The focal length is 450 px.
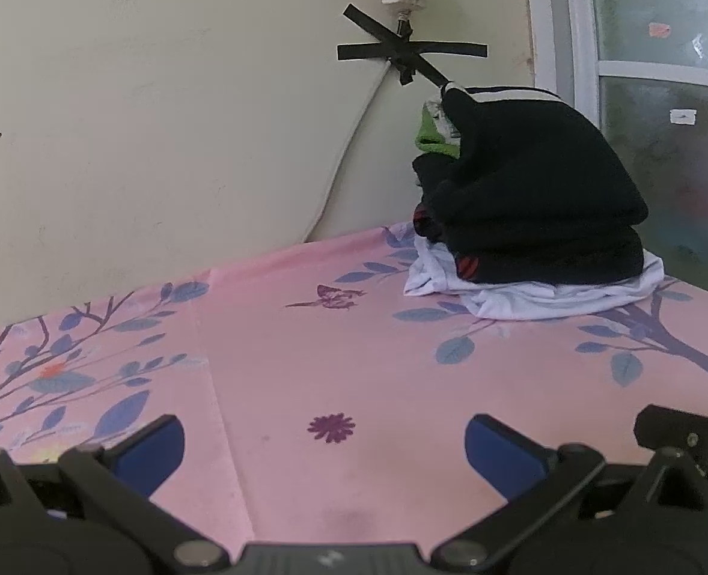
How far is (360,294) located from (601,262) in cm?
21.9

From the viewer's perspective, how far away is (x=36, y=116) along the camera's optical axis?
32.8cm

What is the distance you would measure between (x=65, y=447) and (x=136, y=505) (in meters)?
0.201

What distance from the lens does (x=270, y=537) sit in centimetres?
16.4

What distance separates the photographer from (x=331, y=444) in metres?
0.220

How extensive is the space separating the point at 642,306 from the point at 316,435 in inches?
12.21

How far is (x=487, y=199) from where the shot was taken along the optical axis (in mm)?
323

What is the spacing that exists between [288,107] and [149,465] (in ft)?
1.386

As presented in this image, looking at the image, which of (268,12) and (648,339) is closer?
(648,339)

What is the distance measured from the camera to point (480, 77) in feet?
1.806

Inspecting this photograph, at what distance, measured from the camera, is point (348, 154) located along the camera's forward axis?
0.499m

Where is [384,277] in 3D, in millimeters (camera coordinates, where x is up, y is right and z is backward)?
(10, 31, -449)

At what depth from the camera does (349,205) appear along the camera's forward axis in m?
0.520

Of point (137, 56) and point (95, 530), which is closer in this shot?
point (95, 530)

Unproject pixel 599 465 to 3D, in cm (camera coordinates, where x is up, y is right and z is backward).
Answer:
(-3.7, 5.4, -8.0)

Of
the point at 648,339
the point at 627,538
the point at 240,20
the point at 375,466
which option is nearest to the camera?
the point at 627,538

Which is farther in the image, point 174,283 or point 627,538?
point 174,283

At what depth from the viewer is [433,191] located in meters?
0.344

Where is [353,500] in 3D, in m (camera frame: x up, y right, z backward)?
(-0.095, 0.000, -0.183)

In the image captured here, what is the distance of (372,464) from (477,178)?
0.804 ft

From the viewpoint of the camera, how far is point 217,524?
0.556 feet

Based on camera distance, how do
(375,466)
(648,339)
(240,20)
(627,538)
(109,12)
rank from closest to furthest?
(627,538)
(375,466)
(648,339)
(109,12)
(240,20)

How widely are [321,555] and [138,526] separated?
3.2cm
